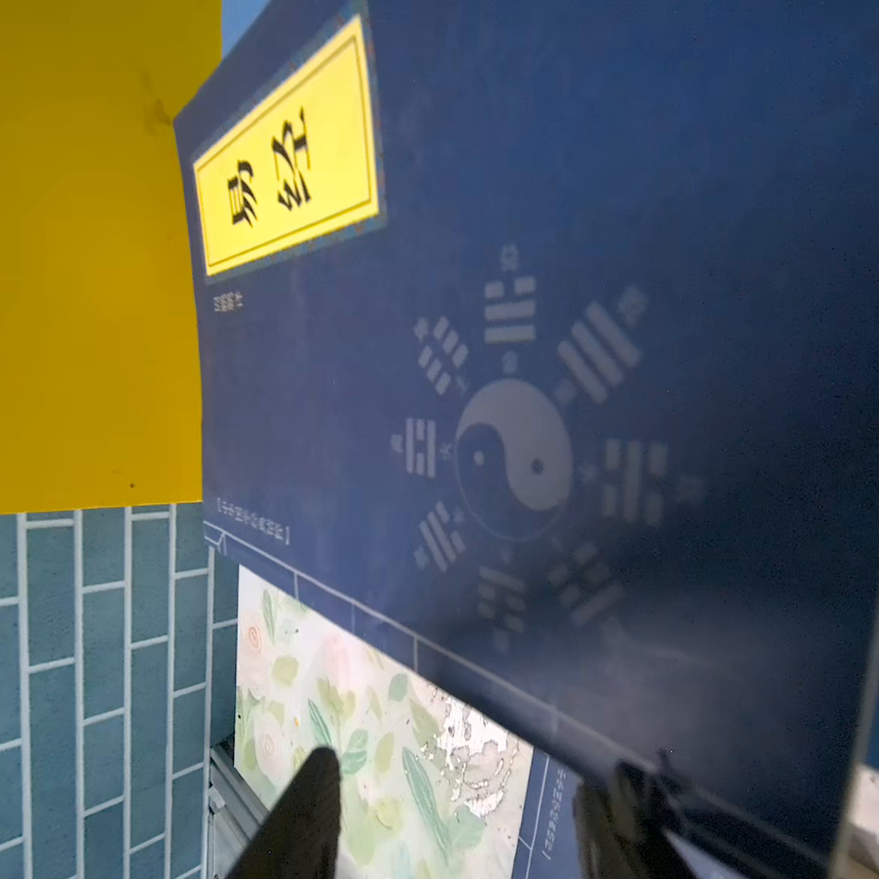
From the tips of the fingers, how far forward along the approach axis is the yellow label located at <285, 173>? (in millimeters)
80
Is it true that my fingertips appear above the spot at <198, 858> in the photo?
yes
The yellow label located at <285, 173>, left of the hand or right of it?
left
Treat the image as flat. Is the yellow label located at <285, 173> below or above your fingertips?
above
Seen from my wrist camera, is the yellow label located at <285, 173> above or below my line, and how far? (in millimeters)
93 up
